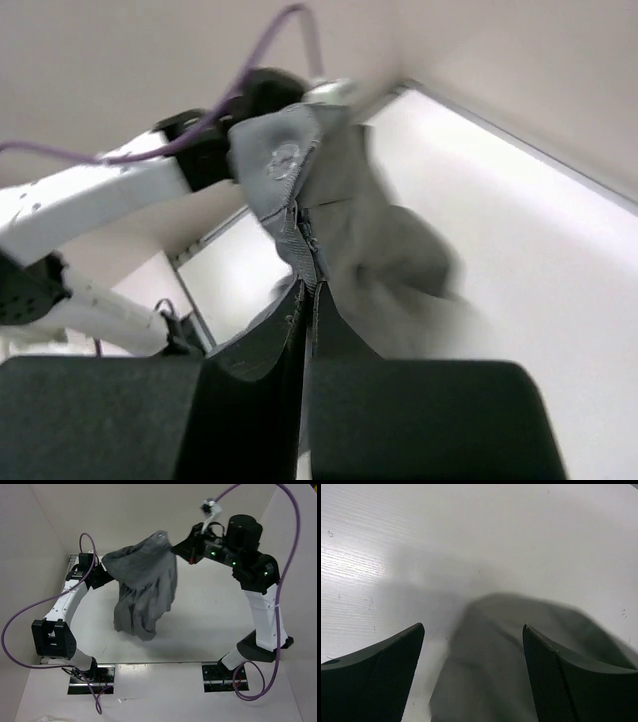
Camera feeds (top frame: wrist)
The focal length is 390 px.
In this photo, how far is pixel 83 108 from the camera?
613 millimetres

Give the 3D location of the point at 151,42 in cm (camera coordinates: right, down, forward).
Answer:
(-28.3, -31.0, 61.8)

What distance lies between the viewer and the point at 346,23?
2.665 ft

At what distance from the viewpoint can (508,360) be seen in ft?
1.889

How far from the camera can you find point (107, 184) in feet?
1.213

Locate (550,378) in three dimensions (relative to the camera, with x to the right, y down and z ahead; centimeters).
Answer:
(31.5, 19.9, 54.8)

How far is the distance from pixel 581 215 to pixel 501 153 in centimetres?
18.3

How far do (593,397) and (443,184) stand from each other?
41.4 cm

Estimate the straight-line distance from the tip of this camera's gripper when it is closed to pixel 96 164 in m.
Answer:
0.335

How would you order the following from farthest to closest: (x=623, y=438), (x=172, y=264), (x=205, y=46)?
(x=172, y=264) > (x=205, y=46) > (x=623, y=438)

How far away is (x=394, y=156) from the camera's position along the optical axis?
2.690 feet

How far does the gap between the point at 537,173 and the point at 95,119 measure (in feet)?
2.523

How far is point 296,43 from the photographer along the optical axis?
2.541ft

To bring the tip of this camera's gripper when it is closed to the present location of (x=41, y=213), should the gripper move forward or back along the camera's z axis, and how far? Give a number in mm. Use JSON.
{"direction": "forward", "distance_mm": 210}

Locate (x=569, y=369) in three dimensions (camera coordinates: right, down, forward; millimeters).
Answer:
(341, 186, 546)

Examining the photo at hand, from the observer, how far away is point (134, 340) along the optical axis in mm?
555

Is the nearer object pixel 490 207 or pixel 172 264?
pixel 490 207

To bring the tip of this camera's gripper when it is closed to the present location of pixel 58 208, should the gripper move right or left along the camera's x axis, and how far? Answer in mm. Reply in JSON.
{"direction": "left", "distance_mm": 248}

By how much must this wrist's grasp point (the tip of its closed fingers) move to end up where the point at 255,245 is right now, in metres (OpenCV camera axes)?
(-0.145, -0.002, 0.668)

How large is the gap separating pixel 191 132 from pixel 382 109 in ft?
2.014

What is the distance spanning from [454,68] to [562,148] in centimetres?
26.6

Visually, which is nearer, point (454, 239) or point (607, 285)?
point (607, 285)

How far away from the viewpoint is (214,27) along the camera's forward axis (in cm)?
66.1

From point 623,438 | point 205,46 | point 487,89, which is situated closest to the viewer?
point 623,438

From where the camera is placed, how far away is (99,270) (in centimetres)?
83.5

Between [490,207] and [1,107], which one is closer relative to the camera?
[1,107]

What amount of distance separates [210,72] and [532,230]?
2.064ft
